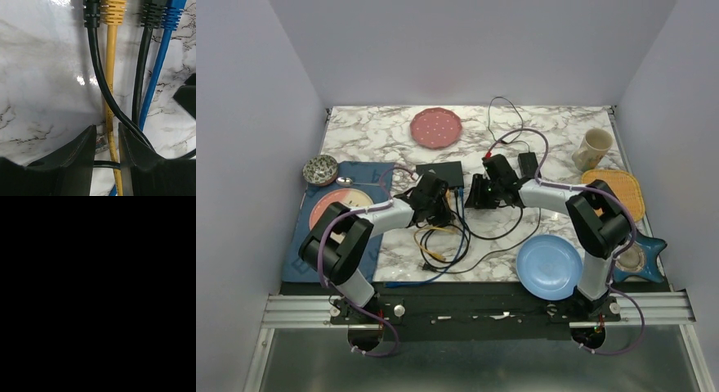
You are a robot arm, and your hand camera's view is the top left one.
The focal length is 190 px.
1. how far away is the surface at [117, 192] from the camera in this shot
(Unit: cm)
19.3 centimeters.
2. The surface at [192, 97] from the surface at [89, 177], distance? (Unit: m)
0.091 meters.
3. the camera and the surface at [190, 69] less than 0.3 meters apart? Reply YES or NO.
YES.
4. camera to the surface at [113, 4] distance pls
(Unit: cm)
10.1 centimeters.
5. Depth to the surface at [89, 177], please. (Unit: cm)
12.6 centimeters.
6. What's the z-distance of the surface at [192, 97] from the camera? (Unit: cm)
12.6 centimeters.
